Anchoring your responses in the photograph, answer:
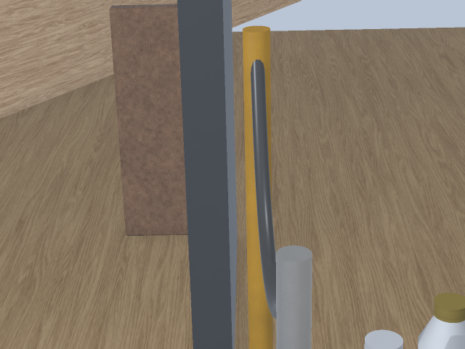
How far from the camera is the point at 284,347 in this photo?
44.0cm

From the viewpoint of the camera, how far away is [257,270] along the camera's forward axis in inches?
27.76

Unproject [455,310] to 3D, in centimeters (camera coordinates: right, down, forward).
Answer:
(19.1, 11.6, 82.1)

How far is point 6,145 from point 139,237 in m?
0.98

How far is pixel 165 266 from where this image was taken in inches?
104.84

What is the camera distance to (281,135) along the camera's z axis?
3618mm

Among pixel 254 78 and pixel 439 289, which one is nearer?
pixel 254 78

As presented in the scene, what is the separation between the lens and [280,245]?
9.077 ft

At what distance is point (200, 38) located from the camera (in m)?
1.79

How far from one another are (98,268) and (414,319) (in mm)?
878

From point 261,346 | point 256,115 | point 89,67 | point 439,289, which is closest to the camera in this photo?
point 256,115

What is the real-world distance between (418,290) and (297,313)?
2.14m

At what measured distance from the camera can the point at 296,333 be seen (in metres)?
0.43

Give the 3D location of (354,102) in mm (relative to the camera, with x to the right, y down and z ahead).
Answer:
(504, -296, 3961)

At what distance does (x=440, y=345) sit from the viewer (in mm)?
830

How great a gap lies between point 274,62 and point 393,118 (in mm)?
952

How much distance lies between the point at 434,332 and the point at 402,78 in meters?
3.53

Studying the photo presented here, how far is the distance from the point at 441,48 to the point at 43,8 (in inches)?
77.20

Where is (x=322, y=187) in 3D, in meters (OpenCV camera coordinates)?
(0.298, 0.042, 3.152)

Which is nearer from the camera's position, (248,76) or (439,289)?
(248,76)

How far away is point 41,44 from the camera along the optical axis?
13.113 feet

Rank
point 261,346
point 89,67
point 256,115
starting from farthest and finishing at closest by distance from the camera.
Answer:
point 89,67 > point 261,346 > point 256,115

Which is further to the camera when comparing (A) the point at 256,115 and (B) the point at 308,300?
(A) the point at 256,115
